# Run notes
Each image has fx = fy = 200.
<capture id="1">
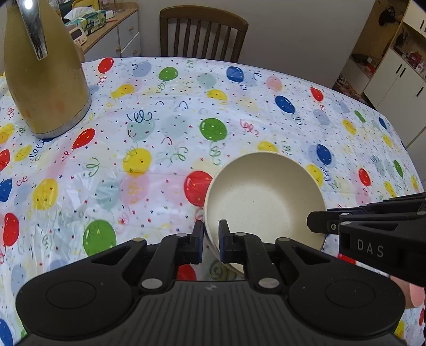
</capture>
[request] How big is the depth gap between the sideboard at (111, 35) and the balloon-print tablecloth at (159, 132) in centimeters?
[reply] 24 cm
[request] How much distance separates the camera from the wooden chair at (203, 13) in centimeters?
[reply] 72 cm
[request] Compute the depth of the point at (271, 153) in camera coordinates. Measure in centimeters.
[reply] 18 cm
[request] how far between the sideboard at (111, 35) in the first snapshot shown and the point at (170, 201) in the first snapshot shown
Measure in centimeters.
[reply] 70 cm
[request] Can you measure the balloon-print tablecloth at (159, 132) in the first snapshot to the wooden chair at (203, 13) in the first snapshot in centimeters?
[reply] 84 cm
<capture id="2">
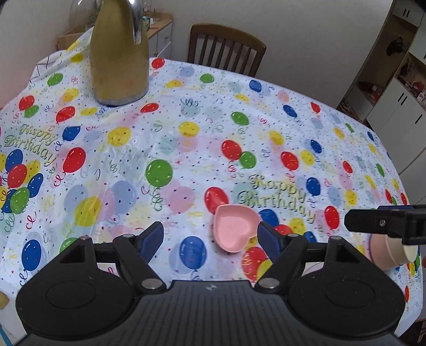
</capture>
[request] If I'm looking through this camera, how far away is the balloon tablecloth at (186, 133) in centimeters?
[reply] 37 cm
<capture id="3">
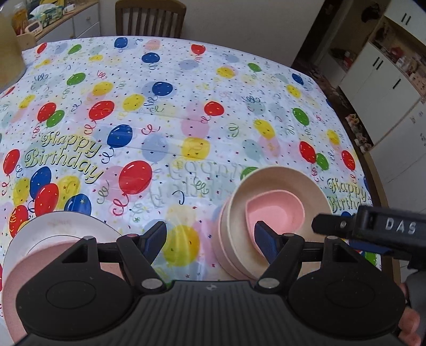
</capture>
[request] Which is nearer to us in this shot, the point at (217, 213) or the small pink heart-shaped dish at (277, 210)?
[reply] The small pink heart-shaped dish at (277, 210)
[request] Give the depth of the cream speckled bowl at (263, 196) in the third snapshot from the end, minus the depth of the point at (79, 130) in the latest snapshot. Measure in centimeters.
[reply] -7 cm
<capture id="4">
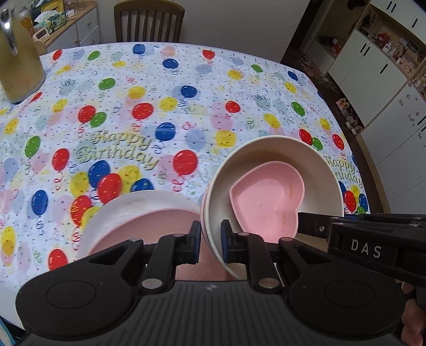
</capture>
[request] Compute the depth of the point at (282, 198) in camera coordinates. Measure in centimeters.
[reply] 17 cm
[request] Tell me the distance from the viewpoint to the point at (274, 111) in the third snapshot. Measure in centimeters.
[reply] 38 cm
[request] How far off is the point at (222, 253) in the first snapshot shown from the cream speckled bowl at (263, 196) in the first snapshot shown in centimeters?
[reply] 10 cm
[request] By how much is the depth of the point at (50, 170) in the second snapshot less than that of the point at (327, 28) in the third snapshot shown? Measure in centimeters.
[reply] 162 cm
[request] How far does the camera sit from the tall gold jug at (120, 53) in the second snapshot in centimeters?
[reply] 30 cm
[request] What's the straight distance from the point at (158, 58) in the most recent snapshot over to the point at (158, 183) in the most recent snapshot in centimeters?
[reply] 38 cm
